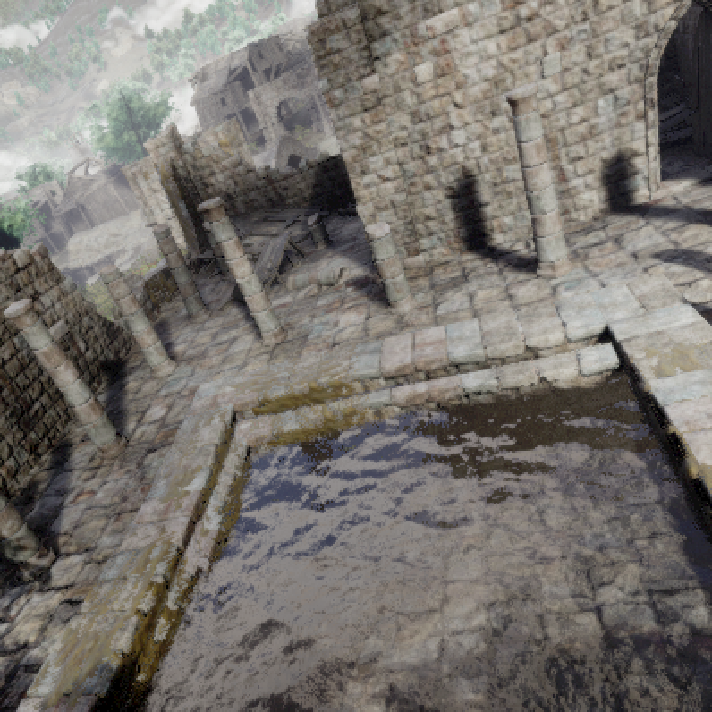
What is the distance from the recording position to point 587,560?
725cm

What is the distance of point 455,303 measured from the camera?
13.9m

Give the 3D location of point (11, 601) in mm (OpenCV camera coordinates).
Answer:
(-6229, 4449, 9453)

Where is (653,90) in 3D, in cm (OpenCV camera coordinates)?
(666, -602, 1434)

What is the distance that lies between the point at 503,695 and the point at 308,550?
361 centimetres

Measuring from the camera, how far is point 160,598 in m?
8.36

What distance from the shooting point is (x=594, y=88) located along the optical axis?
47.1ft

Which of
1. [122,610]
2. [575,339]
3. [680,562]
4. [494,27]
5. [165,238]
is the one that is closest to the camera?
[680,562]

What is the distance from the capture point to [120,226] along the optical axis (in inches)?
2633

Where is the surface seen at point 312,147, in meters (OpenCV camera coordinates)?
(-4.67, -20.52, 57.62)

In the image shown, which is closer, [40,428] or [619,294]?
[619,294]

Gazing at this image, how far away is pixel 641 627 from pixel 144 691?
6.26 metres

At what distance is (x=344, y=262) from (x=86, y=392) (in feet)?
31.2

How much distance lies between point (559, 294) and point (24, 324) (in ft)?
36.8

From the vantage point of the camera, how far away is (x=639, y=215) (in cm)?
1482

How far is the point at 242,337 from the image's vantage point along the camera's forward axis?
53.9 feet

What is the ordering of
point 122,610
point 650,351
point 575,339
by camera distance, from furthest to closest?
point 575,339, point 650,351, point 122,610

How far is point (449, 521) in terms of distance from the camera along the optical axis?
845 centimetres

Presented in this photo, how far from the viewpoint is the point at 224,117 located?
7047 centimetres

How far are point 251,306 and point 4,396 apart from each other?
652 cm

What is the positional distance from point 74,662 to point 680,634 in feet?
24.5

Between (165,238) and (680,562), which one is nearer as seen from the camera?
(680,562)

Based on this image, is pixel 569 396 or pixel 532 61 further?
pixel 532 61
